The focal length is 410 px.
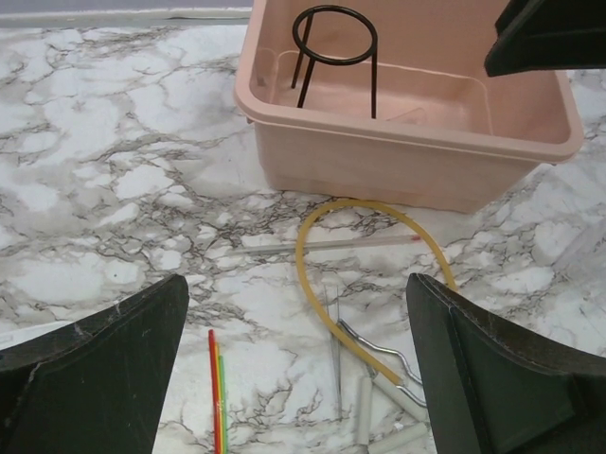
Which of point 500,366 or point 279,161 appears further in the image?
point 279,161

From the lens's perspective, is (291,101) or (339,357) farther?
(291,101)

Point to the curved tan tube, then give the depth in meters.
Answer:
[312, 296], 0.381 meters

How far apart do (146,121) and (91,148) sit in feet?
0.220

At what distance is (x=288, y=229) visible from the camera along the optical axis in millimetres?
431

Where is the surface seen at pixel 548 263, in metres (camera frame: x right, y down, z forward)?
(0.270, 0.040, 0.436)

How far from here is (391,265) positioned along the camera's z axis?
16.60 inches

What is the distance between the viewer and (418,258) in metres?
0.427

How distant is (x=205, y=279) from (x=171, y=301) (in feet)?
0.896

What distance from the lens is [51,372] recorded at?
0.072 m

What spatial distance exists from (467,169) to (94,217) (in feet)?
1.204

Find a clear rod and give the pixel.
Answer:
(321, 246)

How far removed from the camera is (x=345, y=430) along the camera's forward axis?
13.64 inches

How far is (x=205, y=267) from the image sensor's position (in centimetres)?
40.5

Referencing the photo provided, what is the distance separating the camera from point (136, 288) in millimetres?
390

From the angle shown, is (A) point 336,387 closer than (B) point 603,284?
Yes

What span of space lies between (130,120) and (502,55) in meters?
0.397

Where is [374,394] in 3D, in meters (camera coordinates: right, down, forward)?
(0.064, 0.150, 0.361)

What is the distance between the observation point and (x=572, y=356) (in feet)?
0.241
